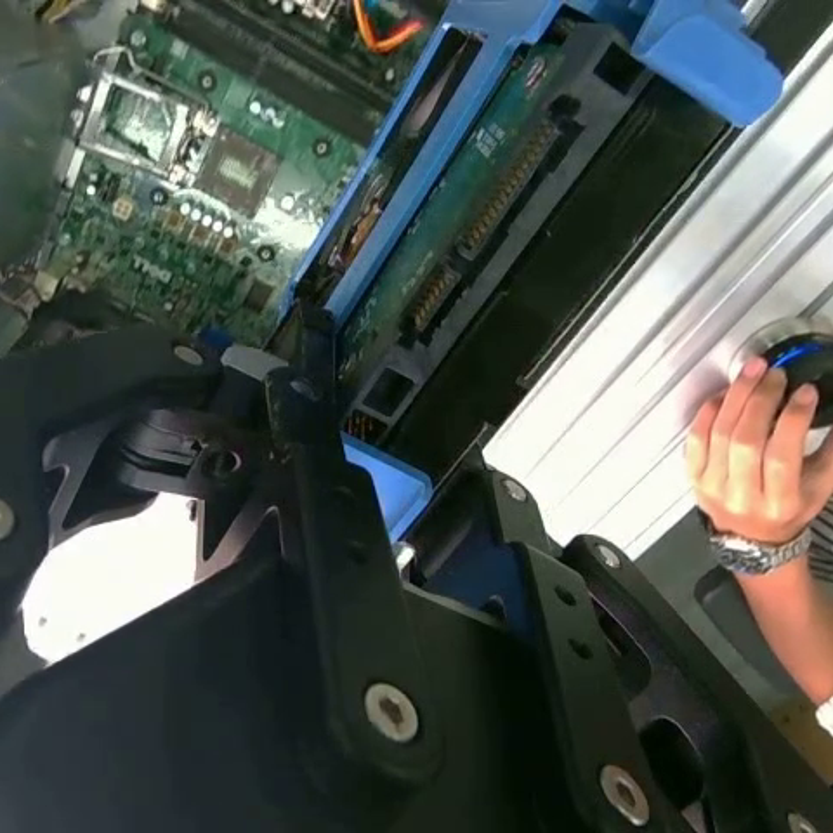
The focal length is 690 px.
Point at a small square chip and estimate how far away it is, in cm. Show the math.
Pixel: (238, 169)
Edge pixels: (206, 157), (270, 188)
Size in the image = √((270 - 206)² + (188 - 157)²) = 71 px
True size ≈ 4.2 cm
Distance = focal length × true size / size in the image = 690 × 4.2 / 71 = 40.8 cm
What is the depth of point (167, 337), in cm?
11.0
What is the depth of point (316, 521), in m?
0.082
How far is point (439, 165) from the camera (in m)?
0.130
